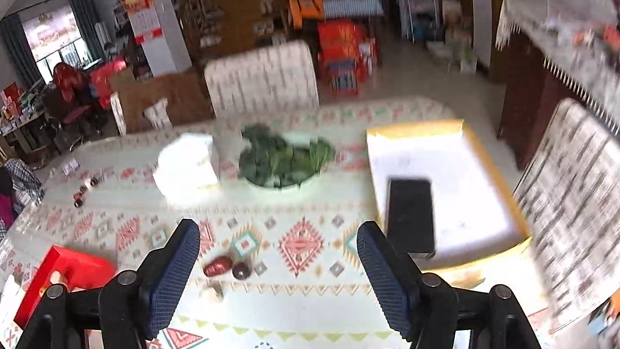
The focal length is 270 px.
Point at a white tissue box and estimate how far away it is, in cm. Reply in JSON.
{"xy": [189, 170], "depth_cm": 55.1}
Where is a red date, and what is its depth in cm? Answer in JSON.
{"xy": [218, 265], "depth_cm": 37.3}
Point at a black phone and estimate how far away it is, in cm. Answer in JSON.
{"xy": [410, 216], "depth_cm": 37.4}
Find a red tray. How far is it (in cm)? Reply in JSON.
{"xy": [70, 271], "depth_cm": 42.3}
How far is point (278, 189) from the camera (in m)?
0.49
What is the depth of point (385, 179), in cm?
46.7
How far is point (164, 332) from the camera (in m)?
0.31
